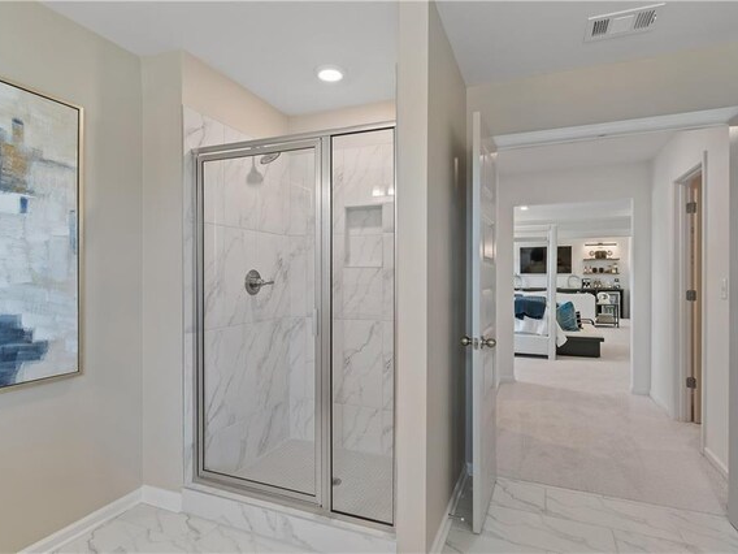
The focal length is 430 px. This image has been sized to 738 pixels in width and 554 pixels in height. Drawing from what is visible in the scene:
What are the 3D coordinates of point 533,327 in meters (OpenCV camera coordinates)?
(2.27, 0.69, 5.98)

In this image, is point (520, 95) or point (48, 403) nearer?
point (48, 403)

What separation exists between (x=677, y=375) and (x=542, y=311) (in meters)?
2.21

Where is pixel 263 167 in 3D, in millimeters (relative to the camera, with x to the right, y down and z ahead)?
(-610, -632, 2475)

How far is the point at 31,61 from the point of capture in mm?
1852

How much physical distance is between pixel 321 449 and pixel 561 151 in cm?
349

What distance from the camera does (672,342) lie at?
3814 millimetres

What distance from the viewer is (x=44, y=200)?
1.88 meters

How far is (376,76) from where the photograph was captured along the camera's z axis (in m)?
2.56

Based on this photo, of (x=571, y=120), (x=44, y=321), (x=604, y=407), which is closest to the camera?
(x=44, y=321)

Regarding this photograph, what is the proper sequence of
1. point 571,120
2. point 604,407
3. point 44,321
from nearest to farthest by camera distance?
point 44,321 → point 571,120 → point 604,407

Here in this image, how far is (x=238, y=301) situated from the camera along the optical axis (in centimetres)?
263

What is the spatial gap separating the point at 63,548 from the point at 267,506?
91 centimetres

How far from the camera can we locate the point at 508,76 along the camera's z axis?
8.39 feet

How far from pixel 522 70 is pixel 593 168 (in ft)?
8.77

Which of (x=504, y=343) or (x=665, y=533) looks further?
(x=504, y=343)

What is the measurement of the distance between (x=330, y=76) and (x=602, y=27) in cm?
143

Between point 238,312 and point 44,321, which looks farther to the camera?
point 238,312

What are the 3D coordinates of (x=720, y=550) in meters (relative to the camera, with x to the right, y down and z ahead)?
(1.60, 1.25, 1.98)

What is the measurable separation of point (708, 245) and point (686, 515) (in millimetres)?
1848

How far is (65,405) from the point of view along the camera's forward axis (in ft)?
6.56

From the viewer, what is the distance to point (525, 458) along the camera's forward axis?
117 inches

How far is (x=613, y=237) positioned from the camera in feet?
26.2
